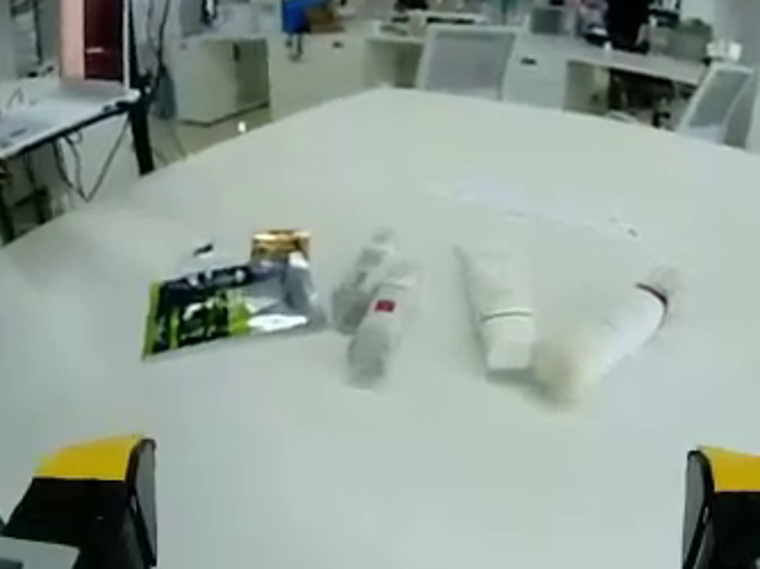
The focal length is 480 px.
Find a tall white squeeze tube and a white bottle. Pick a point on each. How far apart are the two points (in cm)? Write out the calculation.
Tall white squeeze tube: at (497, 285), depth ≈ 41.3 cm
White bottle: at (572, 360), depth ≈ 31.2 cm
Offset in the image plane ≈ 5.5 cm
Depth offset = 41.3 - 31.2 = 10.1 cm
Total distance = √(offset in the image plane² + depth offset²) = √(5.5² + 10.1²) = 11.5 cm
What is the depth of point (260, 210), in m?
0.588
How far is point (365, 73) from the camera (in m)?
2.799
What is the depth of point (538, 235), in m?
0.531
